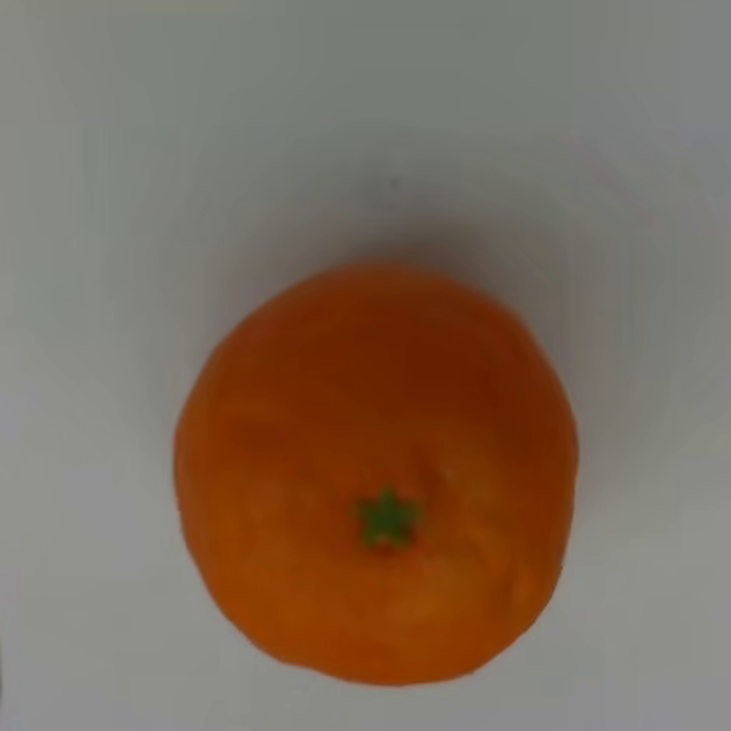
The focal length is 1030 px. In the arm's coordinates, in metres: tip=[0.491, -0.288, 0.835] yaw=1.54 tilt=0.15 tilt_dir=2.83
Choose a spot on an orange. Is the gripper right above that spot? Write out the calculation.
Orange: at (375, 437)
Spot straight below the gripper: (363, 449)
Offset right in the image ≈ 0.002 m
Offset up in the image ≈ 0.001 m
Image right, in the arm's axes = (cos(yaw), sin(yaw)) = (cos(1.54), sin(1.54)) = (0.031, 1.000)
Image up, in the arm's axes = (-sin(yaw), cos(yaw)) = (-1.000, 0.031)
Move = offset right × image right + offset up × image up = 0.002 × (0.031, 1.000) + 0.001 × (-1.000, 0.031) = (-0.001, 0.002) m
New position = tip + move = (0.491, -0.288) + (-0.001, 0.002) = (0.490, -0.286) m
Distance to move = √((-0.001)² + 0.002²) = 0.002 m
Lined up (within 0.02 m)? 0.002 < 0.02, so yes
